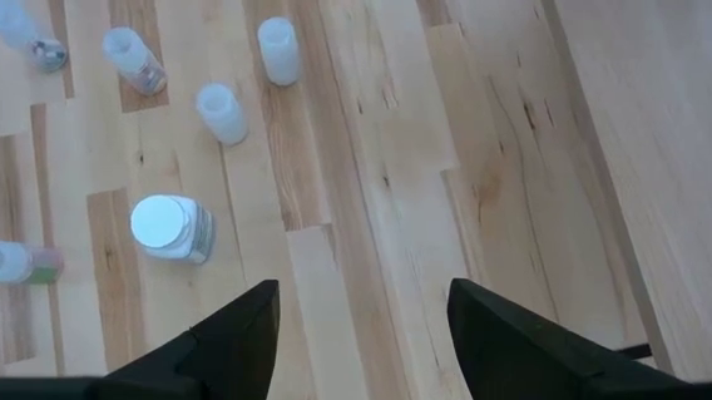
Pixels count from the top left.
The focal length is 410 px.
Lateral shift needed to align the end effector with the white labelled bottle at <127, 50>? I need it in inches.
7.1 inches to the left to line up with the white labelled bottle at <127, 50>.
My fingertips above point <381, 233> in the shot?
No.
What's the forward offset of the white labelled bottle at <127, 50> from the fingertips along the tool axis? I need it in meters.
0.273 meters from the fingertips.
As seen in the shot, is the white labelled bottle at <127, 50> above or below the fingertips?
In the shot, the white labelled bottle at <127, 50> is above the fingertips.
